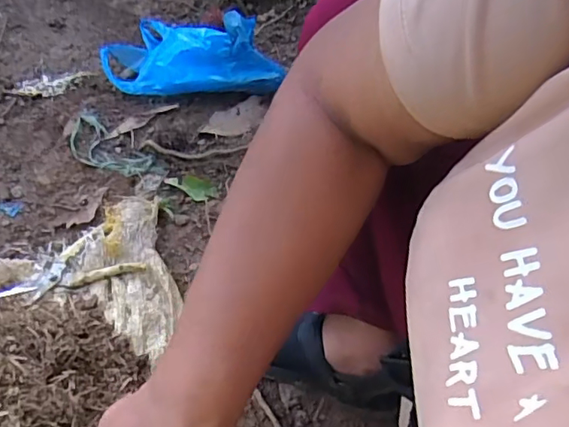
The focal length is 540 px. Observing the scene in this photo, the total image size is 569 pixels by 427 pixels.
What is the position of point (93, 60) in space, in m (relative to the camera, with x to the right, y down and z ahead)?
(-0.354, -0.284, 0.973)

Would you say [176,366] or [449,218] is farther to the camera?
[176,366]

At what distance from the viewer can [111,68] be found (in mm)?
957

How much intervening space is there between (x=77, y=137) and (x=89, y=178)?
8.5cm

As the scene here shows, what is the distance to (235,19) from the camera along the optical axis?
0.870 meters

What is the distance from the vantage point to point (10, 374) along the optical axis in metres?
0.507

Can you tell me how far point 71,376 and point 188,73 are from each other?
1.754 ft

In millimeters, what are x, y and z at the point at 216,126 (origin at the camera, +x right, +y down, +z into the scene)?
(-113, -144, 883)

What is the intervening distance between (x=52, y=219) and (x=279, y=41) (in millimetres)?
544

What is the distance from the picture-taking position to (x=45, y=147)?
83.8 centimetres

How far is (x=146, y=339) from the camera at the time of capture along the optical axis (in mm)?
645

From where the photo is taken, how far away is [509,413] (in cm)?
21.0

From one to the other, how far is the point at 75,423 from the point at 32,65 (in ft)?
2.302

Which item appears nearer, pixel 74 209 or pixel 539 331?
pixel 539 331

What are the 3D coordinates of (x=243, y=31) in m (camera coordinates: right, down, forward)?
(-0.067, -0.297, 0.875)

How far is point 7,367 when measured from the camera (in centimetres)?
51.4

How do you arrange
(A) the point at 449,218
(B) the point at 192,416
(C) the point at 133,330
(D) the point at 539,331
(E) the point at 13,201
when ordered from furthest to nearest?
(E) the point at 13,201 > (C) the point at 133,330 > (B) the point at 192,416 > (A) the point at 449,218 > (D) the point at 539,331

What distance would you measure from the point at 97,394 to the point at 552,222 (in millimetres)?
501

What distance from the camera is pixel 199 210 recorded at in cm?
78.1

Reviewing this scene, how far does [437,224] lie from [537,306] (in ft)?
0.230

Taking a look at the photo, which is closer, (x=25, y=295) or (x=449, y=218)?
(x=449, y=218)

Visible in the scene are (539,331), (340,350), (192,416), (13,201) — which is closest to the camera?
(539,331)

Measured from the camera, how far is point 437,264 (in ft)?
0.850
